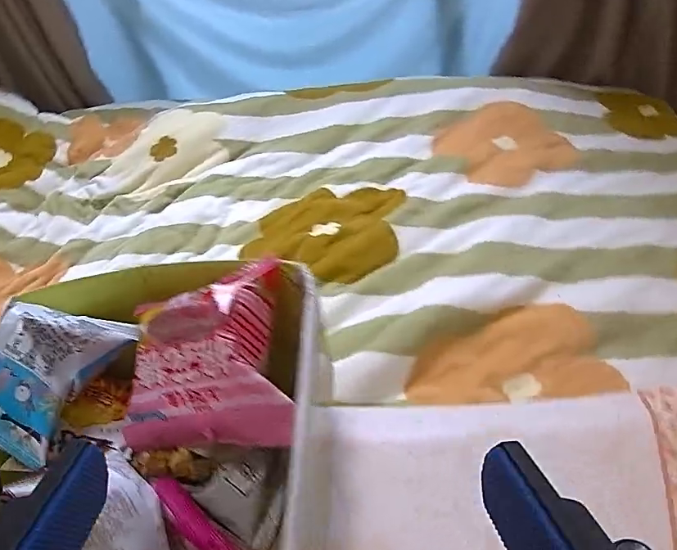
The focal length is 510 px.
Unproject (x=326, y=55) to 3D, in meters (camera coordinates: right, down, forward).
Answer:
(-0.025, -0.633, 1.350)

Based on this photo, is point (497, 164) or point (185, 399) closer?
point (185, 399)

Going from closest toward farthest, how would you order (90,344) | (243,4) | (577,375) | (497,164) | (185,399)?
1. (185,399)
2. (90,344)
3. (577,375)
4. (497,164)
5. (243,4)

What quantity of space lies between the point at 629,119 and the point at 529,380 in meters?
0.736

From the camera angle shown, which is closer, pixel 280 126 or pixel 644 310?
pixel 644 310

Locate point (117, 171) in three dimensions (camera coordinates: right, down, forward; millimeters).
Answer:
(-469, -230, 992)

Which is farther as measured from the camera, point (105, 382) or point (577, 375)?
point (577, 375)

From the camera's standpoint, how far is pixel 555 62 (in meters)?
1.154

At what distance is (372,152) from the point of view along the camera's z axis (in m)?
0.940

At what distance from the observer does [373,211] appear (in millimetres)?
815

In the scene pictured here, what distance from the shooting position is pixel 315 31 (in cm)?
130.1

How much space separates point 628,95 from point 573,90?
0.158 metres

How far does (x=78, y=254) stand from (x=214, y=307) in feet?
2.365

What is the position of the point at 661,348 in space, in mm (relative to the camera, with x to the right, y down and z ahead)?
(439, 89, 571)

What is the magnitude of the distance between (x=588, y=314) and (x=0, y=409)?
665 millimetres

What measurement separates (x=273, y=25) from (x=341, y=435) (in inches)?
49.53

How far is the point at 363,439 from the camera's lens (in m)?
0.359

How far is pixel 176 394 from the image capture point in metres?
0.261

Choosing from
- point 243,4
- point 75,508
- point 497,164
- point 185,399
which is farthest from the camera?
point 243,4

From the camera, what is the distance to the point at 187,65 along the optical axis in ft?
4.529

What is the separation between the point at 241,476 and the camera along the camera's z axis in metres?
0.288

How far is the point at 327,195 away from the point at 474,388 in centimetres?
43.7

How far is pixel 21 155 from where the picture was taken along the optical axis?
0.997 meters
